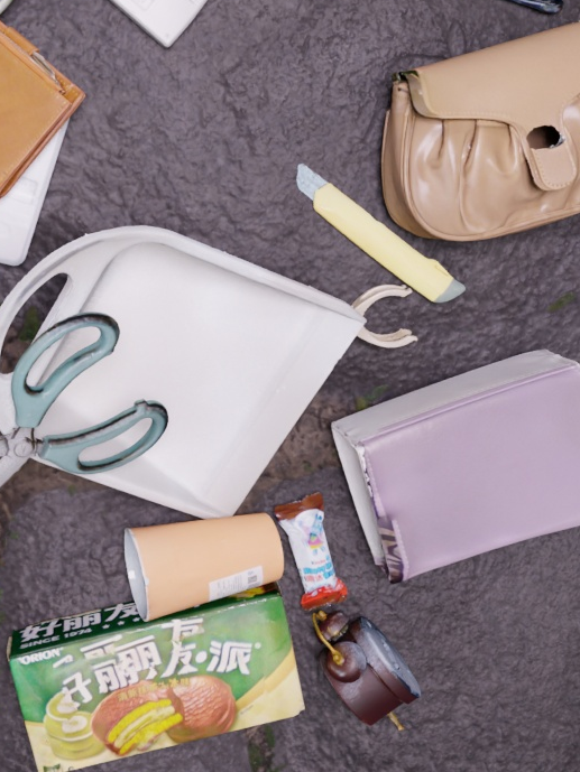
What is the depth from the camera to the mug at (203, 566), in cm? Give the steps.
Opposite edges: (127, 576), (282, 543)
Physical size parallel to the image plane ≈ 13.4 cm
Size in the image = sqrt((282 - 127)^2 + (576 - 543)^2) = 158 px
Focal length ≈ 1030 px
Depth = focal length * physical size / size in the image = 1030 * 13.4 / 158 = 87.4 cm
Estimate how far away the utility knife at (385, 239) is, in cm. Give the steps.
Opposite edges: (296, 180), (455, 298)
Physical size parallel to the image plane ≈ 16.5 cm
Size in the image = sqrt((455 - 296)^2 + (298 - 180)^2) = 198 px
Depth = focal length * physical size / size in the image = 1030 * 16.5 / 198 = 85.8 cm
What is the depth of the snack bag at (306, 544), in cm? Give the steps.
Opposite edges: (297, 500), (327, 605)
Physical size parallel to the image plane ≈ 9.6 cm
Size in the image = sqrt((327 - 297)^2 + (605 - 500)^2) = 109 px
Depth = focal length * physical size / size in the image = 1030 * 9.6 / 109 = 90.7 cm
